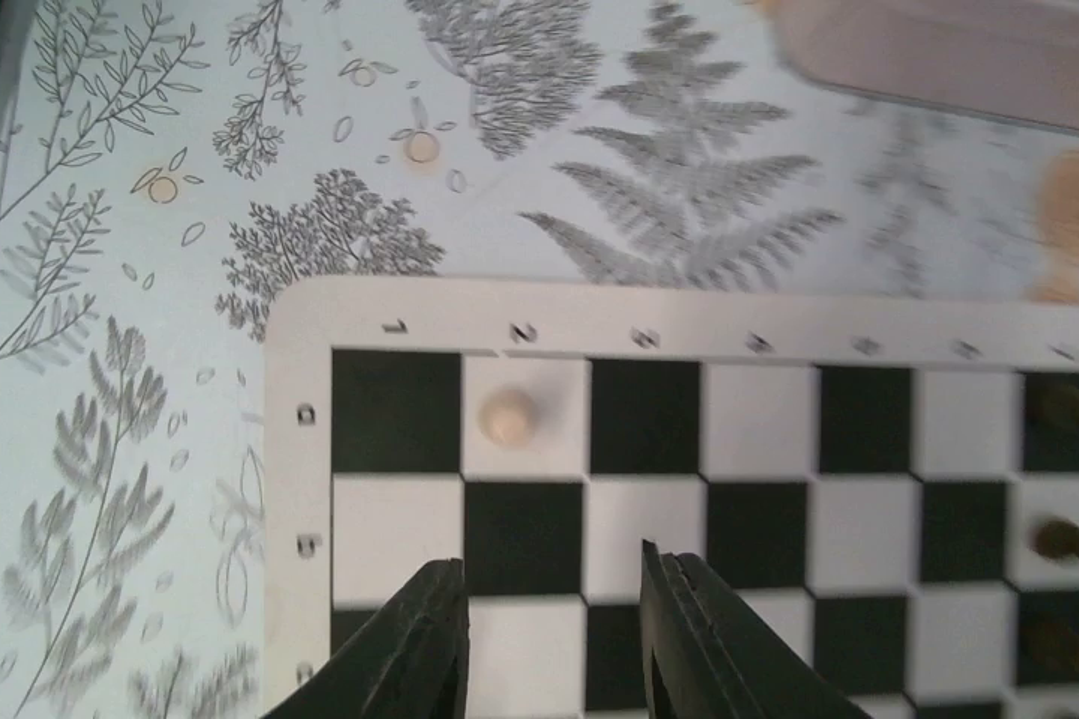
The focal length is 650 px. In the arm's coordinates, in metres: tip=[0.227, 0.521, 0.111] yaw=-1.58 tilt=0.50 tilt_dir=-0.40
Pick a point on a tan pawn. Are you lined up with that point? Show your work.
Tan pawn: pixel (507, 415)
Going straight down, the gripper lands at: (506, 486)
Offset right in the image ≈ 0.000 m
Offset up in the image ≈ 0.022 m
Image right, in the arm's axes = (cos(yaw), sin(yaw)) = (cos(-1.58), sin(-1.58)) = (-0.009, -1.000)
Image up, in the arm's axes = (-sin(yaw), cos(yaw)) = (1.000, -0.009)
Move = offset right × image right + offset up × image up = 0.000 × (-0.009, -1.000) + 0.022 × (1.000, -0.009) = (0.022, 0.000) m
Goal = tip + move = (0.227, 0.521) + (0.022, 0.000) = (0.249, 0.521) m
Distance to move = √(0.022² + 0.000²) = 0.022 m
Lined up (within 0.02 m)? 0.022 ≥ 0.02, so no
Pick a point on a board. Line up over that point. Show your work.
Board: pixel (798, 435)
Going straight down, the gripper lands at: (506, 486)
Offset right in the image ≈ 0.093 m
Offset up in the image ≈ 0.013 m
Image right, in the arm's axes = (cos(yaw), sin(yaw)) = (cos(-1.58), sin(-1.58)) = (-0.009, -1.000)
Image up, in the arm's axes = (-sin(yaw), cos(yaw)) = (1.000, -0.009)
Move = offset right × image right + offset up × image up = 0.093 × (-0.009, -1.000) + 0.013 × (1.000, -0.009) = (0.012, -0.093) m
Goal = tip + move = (0.227, 0.521) + (0.012, -0.093) = (0.239, 0.428) m
Distance to move = √(0.012² + (-0.093)²) = 0.094 m
Lined up already (within 0.02 m)? 0.094 ≥ 0.02, so no
